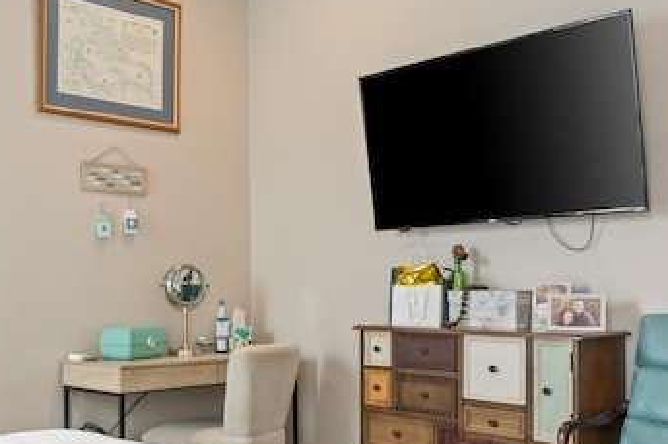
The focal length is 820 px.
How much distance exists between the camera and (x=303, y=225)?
443cm

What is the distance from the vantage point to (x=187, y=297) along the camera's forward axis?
426 cm

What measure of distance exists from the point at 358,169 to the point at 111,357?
1.53m

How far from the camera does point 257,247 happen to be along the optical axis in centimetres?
466

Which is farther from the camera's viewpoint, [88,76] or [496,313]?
[88,76]

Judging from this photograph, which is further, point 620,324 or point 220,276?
point 220,276

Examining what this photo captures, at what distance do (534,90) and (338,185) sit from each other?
122 centimetres

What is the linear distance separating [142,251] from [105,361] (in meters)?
0.67

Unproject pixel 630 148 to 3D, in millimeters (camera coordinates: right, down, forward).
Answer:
(1049, -255, 3160)

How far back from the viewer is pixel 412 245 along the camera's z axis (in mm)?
3957

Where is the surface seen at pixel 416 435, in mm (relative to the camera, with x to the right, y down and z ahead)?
(337, 879, 3393)

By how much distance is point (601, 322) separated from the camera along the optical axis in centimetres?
321

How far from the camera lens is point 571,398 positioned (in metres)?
2.97

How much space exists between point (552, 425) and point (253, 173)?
2.33 meters

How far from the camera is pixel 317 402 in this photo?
433cm

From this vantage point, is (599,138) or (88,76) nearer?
(599,138)

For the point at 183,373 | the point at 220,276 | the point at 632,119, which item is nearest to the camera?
the point at 632,119

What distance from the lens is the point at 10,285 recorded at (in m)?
3.60

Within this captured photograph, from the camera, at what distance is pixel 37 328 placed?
3.69 metres

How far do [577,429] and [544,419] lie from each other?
0.14 m

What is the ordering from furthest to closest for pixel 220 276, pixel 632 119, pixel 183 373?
pixel 220 276, pixel 183 373, pixel 632 119

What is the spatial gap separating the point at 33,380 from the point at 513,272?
220 centimetres

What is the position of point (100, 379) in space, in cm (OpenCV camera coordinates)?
(-105, 71, 358)
